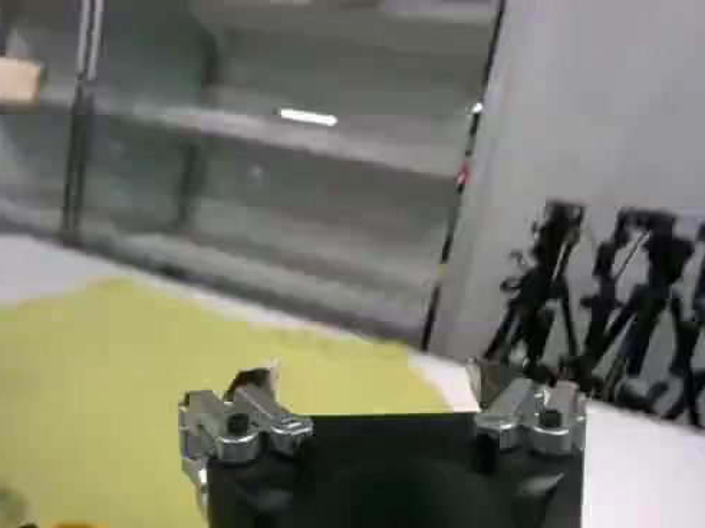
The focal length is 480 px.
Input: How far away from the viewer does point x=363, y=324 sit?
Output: approx. 150 cm
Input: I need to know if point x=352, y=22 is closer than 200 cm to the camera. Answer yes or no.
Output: yes
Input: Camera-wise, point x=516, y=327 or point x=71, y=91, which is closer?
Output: point x=516, y=327
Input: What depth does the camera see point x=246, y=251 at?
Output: approx. 145 cm
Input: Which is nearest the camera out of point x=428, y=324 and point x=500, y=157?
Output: point x=428, y=324
